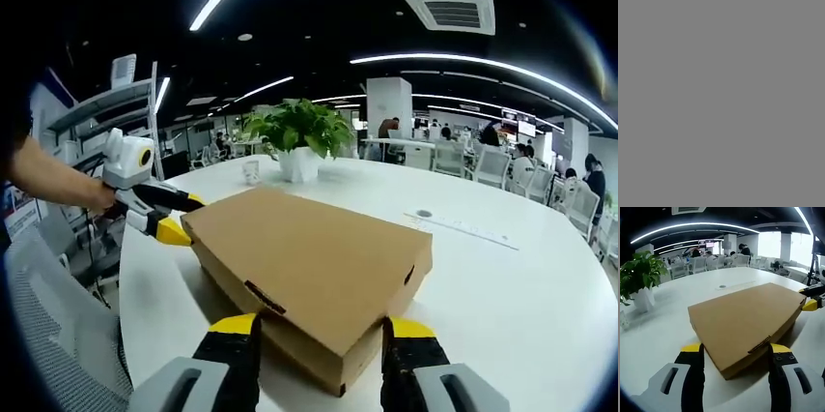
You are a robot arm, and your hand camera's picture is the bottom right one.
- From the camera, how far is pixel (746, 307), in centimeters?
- Somewhere near 17.3 centimeters.
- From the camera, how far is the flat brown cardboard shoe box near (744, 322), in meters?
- Roughly 0.138 meters from the viewpoint.
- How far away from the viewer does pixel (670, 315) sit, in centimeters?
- Roughly 32.8 centimeters.
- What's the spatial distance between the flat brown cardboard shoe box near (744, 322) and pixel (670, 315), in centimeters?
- About 31.5 centimeters, straight-line.
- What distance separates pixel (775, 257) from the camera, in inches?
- The camera is 149.0 inches from pixel (775, 257).
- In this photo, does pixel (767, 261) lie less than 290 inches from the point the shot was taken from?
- yep
